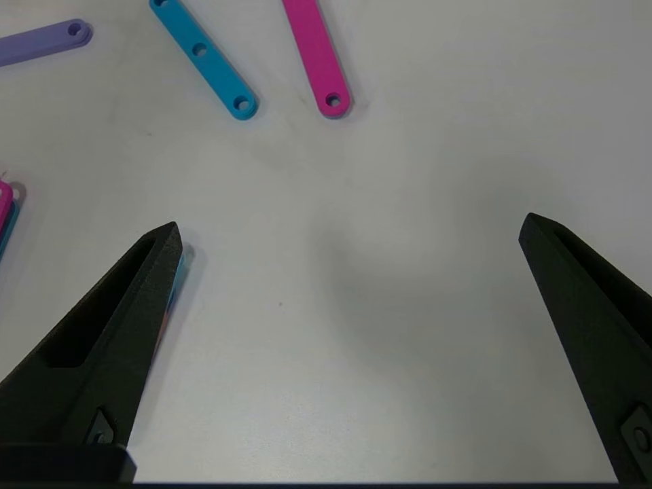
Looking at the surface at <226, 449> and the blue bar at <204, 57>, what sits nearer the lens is the surface at <226, 449>.
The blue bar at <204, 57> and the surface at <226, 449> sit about 238 mm from each other.
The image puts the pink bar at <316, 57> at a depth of 270 mm.
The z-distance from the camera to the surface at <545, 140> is 256 mm.
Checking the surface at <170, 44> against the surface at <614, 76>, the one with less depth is the surface at <614, 76>.
